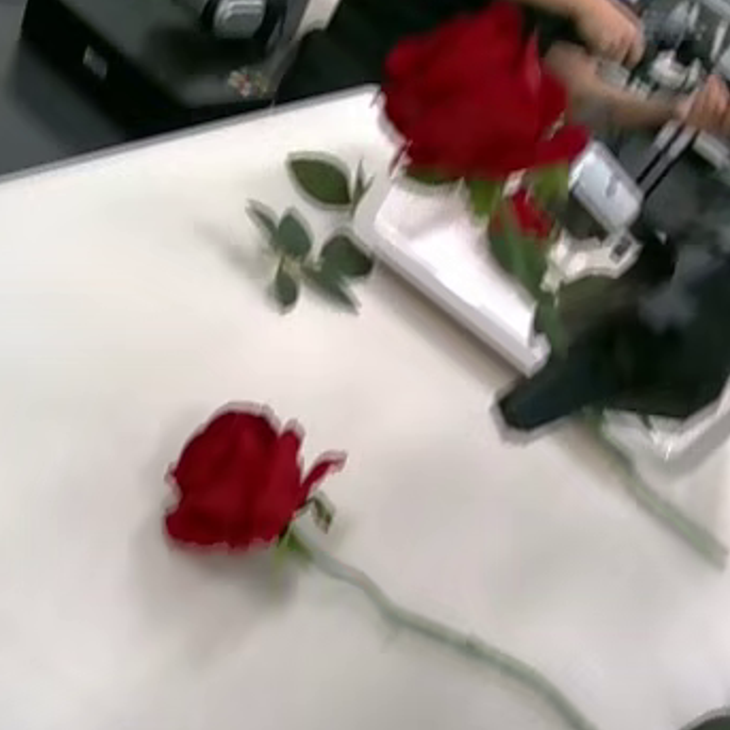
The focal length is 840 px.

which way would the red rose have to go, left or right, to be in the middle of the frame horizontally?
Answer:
right
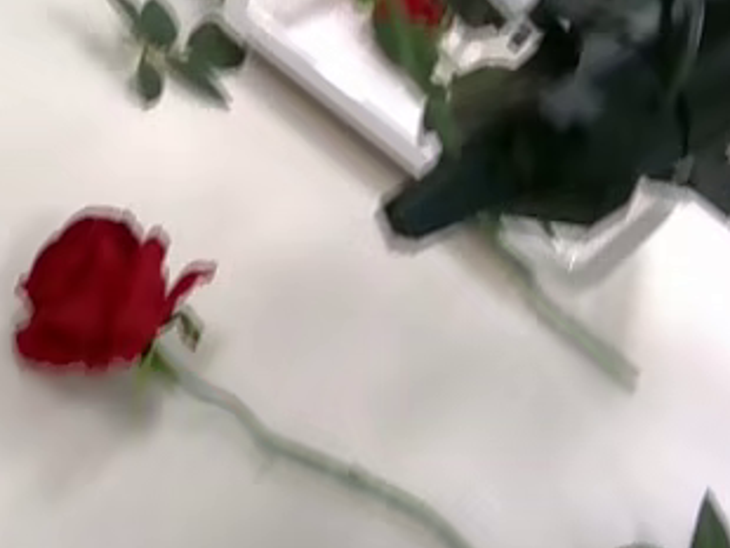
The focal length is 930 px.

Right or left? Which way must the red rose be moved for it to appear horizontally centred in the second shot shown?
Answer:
right
